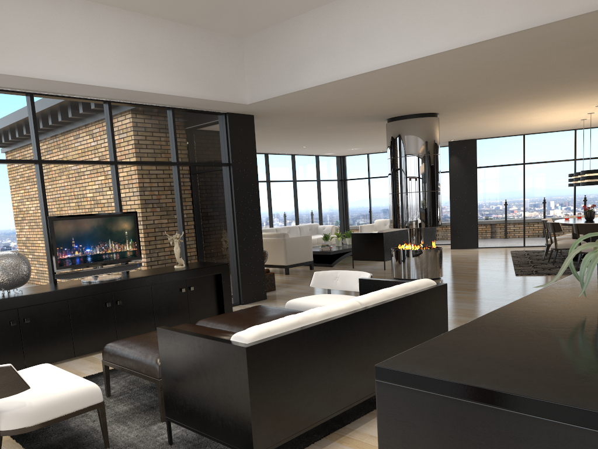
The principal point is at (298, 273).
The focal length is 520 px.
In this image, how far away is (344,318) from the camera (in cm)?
305

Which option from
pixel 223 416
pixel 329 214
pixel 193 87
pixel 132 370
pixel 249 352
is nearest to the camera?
pixel 249 352

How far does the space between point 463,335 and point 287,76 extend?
18.1 ft

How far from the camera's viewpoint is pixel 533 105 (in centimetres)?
824

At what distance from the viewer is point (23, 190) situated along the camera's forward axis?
5414mm

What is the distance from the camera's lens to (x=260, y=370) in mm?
2571

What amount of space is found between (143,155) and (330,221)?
9244 mm

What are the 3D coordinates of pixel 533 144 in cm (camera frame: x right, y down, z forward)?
(564, -312, 1241)

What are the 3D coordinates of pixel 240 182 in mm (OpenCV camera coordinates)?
(-842, -1309, 7400)

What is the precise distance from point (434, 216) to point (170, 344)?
21.3ft

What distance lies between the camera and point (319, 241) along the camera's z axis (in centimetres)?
1341

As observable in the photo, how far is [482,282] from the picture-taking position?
818 cm

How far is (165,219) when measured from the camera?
21.8ft

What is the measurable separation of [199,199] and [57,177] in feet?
6.18

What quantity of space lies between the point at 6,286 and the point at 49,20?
8.39ft

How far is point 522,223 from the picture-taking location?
12753 mm

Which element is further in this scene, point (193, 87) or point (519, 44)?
point (193, 87)

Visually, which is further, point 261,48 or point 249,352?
point 261,48

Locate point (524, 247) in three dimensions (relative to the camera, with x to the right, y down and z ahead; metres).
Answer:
(5.57, -0.65, 12.73)

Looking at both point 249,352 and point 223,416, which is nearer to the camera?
point 249,352

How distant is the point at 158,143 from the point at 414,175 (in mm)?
4163

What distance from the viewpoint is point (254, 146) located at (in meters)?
7.57

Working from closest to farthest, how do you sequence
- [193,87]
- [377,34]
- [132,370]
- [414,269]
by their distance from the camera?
[132,370] → [377,34] → [193,87] → [414,269]
